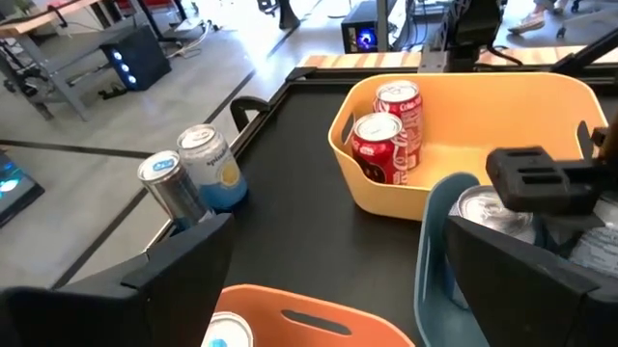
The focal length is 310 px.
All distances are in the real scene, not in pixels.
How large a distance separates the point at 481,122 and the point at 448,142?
0.176ft

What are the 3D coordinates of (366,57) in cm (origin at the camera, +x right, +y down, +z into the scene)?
(13.8, -30.4, 79.4)

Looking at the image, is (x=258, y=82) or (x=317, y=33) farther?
(x=317, y=33)

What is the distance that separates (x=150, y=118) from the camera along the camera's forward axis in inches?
106.76

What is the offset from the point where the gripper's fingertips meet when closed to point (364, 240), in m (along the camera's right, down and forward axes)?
(0.057, 0.063, 0.290)

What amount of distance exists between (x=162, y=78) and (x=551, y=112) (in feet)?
11.981

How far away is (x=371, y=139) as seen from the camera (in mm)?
345

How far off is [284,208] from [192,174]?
138mm

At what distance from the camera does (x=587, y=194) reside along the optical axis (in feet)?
0.587

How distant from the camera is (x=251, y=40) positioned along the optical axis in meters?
3.616

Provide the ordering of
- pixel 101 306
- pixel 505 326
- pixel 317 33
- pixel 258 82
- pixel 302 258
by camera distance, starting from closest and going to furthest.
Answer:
pixel 101 306 < pixel 505 326 < pixel 302 258 < pixel 258 82 < pixel 317 33

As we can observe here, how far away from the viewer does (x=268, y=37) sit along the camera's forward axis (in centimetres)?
360.7

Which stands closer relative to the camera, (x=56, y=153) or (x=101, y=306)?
(x=101, y=306)

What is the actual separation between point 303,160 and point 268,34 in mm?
3560

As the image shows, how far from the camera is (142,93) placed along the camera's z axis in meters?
3.136

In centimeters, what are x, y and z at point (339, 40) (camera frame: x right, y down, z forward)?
(27.7, -138.8, 316.2)

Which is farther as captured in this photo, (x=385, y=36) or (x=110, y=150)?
(x=110, y=150)

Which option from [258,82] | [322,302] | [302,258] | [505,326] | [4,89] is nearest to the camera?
[505,326]

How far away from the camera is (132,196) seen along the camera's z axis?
6.404 ft

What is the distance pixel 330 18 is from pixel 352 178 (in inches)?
148.22

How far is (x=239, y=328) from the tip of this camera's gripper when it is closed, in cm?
14.0

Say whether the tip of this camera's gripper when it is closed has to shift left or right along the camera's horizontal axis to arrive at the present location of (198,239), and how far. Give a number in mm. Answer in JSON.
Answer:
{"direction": "left", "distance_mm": 40}

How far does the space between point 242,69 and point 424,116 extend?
290.6 cm

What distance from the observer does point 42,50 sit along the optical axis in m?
3.017

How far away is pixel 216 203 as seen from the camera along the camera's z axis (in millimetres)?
469

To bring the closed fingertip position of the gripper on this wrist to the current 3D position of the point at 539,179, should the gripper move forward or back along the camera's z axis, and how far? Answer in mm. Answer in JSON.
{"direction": "forward", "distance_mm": 74}

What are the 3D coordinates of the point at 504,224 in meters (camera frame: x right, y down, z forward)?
(0.148, 0.037, 0.238)
